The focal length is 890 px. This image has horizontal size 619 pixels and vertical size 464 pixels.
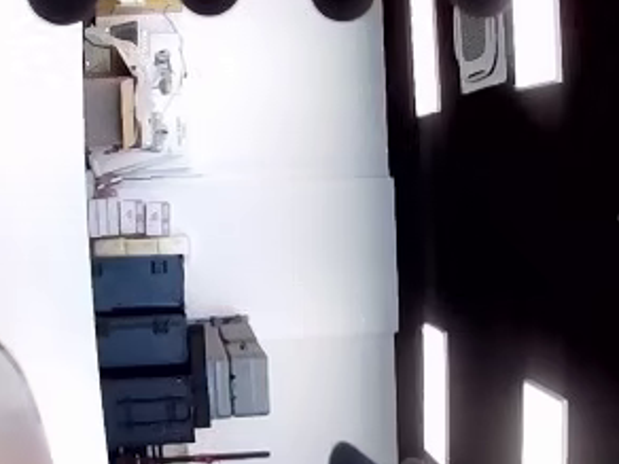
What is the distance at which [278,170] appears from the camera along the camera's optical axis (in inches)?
173.03

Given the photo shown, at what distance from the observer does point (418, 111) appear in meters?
4.301

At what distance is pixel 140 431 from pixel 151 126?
4.491 ft

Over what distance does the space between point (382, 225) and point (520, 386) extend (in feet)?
4.298

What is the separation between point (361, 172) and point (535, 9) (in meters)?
1.428

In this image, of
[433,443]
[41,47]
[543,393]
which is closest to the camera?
[41,47]

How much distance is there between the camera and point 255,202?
4.385 m

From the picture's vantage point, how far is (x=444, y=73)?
13.249ft

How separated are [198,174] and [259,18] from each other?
2.715ft

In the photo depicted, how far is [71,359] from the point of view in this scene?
0.525 metres

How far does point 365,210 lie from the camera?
4.512 metres

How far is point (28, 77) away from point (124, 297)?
133.26 inches

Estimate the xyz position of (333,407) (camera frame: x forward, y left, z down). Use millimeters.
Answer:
(4559, -123, 911)

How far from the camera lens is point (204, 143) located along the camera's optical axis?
4.295m

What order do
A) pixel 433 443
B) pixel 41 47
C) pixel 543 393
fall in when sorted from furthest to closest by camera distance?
pixel 433 443, pixel 543 393, pixel 41 47

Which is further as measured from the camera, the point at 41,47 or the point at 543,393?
the point at 543,393

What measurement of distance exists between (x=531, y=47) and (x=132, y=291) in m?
1.924

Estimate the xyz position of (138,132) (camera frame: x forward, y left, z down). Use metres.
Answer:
(3.968, 0.775, -0.453)

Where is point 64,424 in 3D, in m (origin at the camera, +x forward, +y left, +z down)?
(0.478, 0.139, 0.108)

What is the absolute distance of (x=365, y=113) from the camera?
4463mm

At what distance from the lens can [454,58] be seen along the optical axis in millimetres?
3944
